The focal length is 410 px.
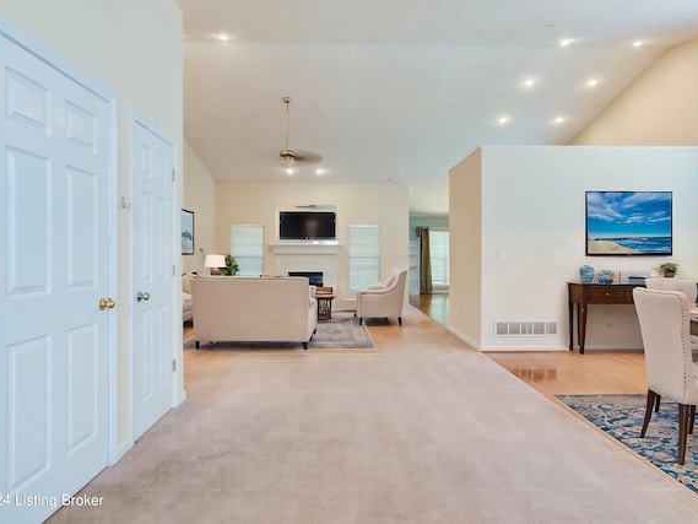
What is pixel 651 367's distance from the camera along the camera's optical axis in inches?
99.0

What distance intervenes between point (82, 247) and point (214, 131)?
5861mm

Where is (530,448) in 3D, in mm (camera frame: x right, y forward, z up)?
(1102, 2454, -1130)

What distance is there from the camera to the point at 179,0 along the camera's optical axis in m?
4.24

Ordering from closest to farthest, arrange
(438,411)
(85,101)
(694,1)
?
1. (85,101)
2. (438,411)
3. (694,1)

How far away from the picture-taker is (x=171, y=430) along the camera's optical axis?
2784 mm

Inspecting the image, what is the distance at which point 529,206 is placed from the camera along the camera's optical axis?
198 inches

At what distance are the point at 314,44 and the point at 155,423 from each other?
4825 mm

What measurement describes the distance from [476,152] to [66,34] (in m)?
4.39

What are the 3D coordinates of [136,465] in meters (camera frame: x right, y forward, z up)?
(-1.18, 2.31, -1.14)

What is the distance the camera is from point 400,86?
616 centimetres

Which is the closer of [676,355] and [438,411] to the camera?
[676,355]

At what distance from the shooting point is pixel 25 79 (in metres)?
1.71

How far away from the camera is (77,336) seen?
203 cm

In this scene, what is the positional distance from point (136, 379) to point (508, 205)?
4.35 meters

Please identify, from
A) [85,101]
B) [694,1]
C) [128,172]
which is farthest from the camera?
[694,1]

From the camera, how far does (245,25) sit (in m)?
4.76

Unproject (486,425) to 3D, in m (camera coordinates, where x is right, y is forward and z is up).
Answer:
(0.95, 2.81, -1.13)

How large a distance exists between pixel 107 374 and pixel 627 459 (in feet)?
9.73

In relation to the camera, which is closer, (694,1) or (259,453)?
(259,453)

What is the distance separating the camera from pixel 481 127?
706 cm

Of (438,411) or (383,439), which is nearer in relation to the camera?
(383,439)

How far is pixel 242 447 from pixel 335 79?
5.21m
